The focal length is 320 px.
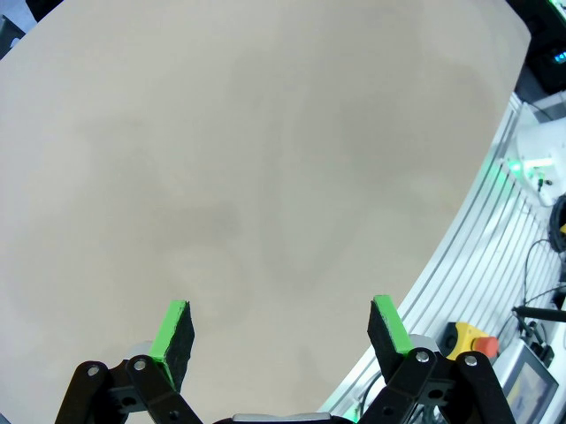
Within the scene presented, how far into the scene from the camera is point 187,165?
1.024ft

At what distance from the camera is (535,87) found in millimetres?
1658

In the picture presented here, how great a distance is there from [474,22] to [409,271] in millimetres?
492

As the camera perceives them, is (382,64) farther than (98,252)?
Yes

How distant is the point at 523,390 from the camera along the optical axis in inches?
19.89

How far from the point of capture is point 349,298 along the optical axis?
34.2 centimetres

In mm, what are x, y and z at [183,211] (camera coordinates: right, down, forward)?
(-97, -6, 308)

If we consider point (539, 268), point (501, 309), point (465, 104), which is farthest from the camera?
point (539, 268)

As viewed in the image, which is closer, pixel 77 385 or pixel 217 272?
pixel 77 385

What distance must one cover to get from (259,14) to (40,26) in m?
0.30

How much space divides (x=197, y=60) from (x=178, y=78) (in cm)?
3.1

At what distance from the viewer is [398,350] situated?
4.01 inches

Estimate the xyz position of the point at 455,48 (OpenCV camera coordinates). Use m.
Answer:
(0.284, -0.279, 0.423)

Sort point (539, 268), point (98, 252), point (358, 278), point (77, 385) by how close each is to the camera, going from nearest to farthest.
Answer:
point (77, 385) → point (98, 252) → point (358, 278) → point (539, 268)

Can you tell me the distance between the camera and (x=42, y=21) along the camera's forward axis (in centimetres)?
27.8

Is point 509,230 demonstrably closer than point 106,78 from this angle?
No

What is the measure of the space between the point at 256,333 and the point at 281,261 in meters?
0.08

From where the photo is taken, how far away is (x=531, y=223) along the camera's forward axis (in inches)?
24.26

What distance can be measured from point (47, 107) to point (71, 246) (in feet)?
0.53

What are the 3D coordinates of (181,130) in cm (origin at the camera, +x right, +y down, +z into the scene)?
(-10.3, -9.0, 31.3)

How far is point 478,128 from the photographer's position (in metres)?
0.41

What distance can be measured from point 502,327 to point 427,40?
0.61 m

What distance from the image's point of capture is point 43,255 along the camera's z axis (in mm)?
268
